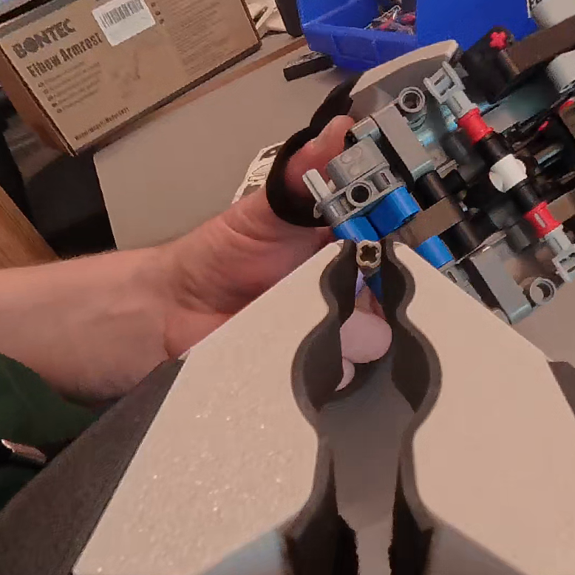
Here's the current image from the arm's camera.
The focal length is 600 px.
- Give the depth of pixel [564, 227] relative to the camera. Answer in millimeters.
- approximately 159 millimeters
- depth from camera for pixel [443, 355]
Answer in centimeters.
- approximately 9.2 centimeters
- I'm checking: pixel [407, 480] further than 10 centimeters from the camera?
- nope
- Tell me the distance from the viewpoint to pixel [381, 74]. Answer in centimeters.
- approximately 20.0 centimeters
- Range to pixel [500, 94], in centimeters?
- approximately 15.9 centimeters
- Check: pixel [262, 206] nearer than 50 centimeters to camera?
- yep
